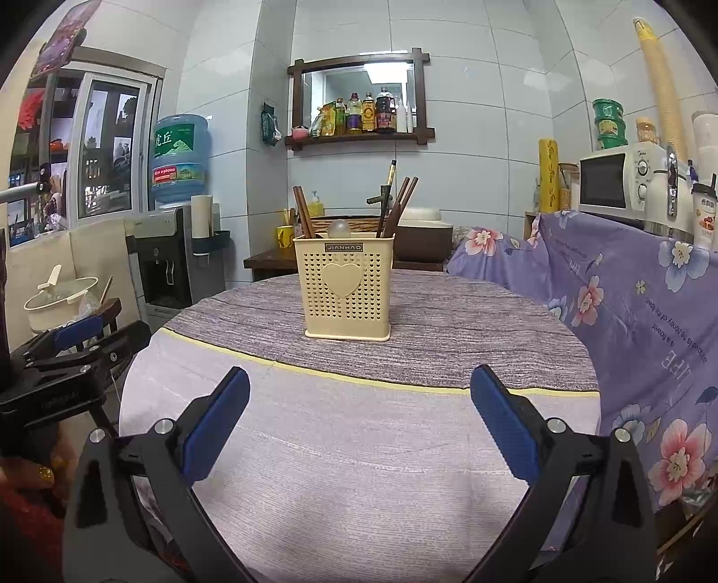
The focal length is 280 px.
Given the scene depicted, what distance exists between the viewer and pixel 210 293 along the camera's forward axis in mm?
1106

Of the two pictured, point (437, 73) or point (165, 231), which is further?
point (437, 73)

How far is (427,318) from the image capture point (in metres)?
0.489

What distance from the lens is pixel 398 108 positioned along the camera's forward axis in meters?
1.128

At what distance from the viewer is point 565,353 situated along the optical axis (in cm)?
32.7

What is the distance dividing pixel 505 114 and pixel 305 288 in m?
1.428

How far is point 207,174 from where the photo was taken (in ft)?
3.500

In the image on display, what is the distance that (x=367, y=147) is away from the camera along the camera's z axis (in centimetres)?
129.5

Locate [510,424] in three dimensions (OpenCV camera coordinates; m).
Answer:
(0.049, 0.044, 0.072)

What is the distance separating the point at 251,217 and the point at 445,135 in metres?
1.030

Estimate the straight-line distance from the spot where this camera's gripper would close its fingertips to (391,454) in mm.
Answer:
136

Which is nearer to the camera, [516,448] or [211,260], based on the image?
[516,448]

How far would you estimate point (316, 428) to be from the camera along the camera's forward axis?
24.4 centimetres

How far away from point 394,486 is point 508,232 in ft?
4.656

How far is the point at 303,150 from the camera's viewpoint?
53.47 inches

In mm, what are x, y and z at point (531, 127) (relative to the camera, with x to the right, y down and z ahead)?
(921, -870, 1072)

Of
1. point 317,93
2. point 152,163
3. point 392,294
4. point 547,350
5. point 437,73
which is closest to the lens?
point 547,350

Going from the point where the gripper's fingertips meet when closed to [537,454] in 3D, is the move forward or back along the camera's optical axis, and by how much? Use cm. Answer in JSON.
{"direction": "back", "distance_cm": 7.5}

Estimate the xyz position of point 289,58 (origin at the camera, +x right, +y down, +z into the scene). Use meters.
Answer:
(-0.415, -1.360, 1.160)

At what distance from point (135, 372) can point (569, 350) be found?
663 mm

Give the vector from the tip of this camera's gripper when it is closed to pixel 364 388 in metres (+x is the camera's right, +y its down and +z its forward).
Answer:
(0.004, 0.078, 0.176)

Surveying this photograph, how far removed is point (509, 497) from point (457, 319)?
355 mm

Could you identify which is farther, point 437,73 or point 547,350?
point 437,73

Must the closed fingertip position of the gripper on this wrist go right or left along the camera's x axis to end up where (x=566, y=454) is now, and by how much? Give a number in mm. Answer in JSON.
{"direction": "right", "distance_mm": 53}

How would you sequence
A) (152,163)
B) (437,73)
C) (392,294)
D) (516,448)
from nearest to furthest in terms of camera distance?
(516,448)
(392,294)
(152,163)
(437,73)

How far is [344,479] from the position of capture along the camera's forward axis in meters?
0.183
